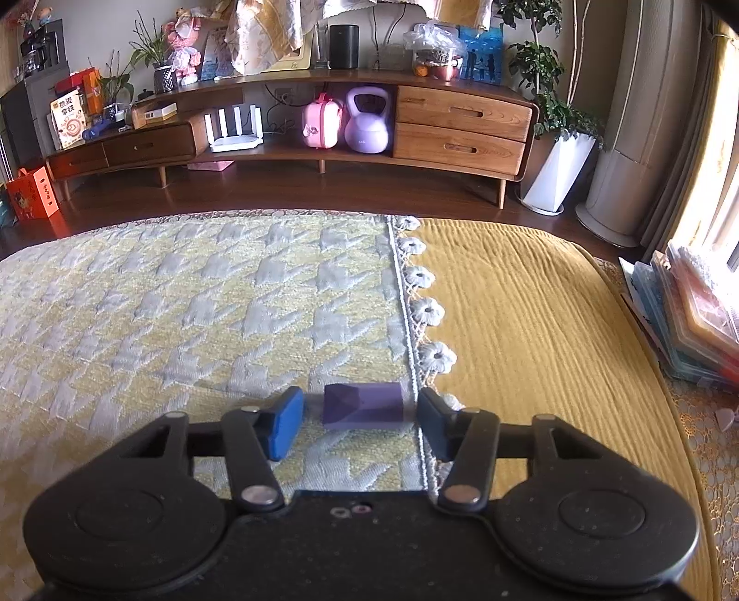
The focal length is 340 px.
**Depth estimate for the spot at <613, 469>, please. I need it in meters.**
0.054 m

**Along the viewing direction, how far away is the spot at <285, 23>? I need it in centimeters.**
99.3 cm

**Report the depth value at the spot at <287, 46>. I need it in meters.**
1.078 m

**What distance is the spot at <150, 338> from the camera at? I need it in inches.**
7.5 in

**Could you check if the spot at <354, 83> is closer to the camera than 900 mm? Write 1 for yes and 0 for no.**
0

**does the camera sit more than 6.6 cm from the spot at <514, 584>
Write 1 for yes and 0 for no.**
0

